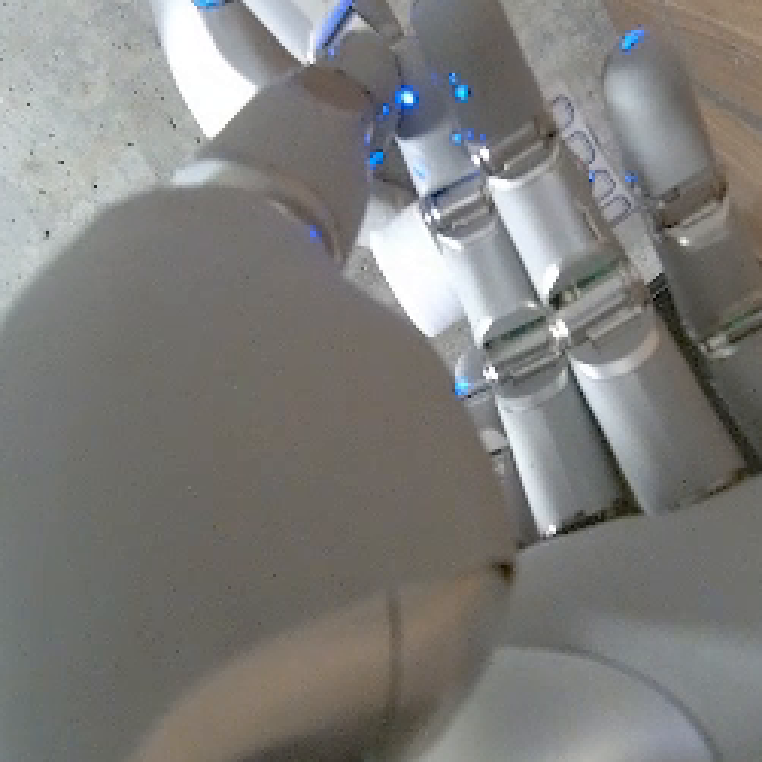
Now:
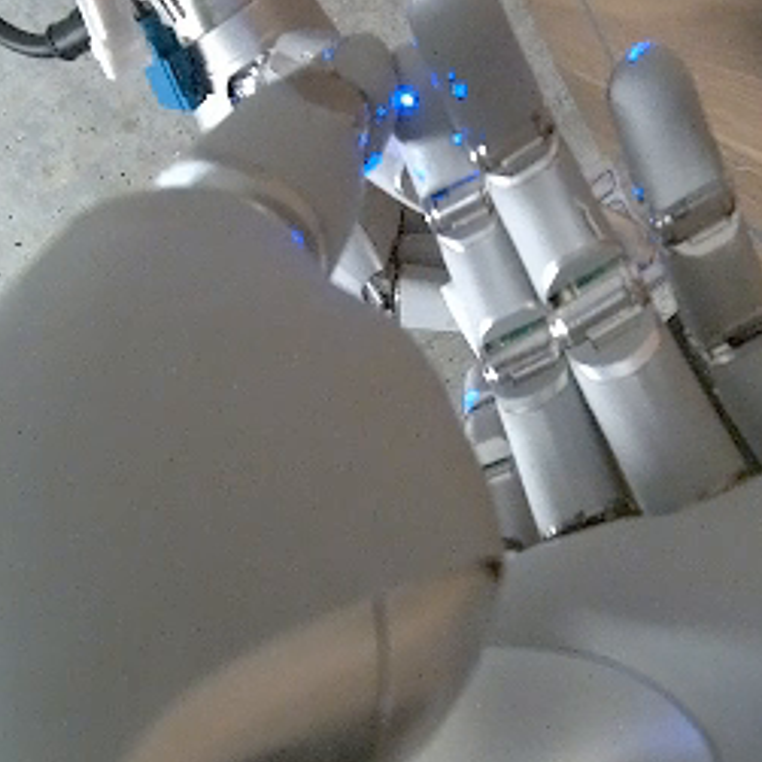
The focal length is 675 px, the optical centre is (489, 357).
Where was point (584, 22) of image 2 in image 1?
out of view
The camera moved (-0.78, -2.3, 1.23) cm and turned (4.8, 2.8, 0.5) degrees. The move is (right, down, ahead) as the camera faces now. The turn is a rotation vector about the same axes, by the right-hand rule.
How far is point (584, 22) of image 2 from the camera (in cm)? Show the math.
Same point in image 1: out of view, so can't triangulate
Depth ≈ 63.8 cm
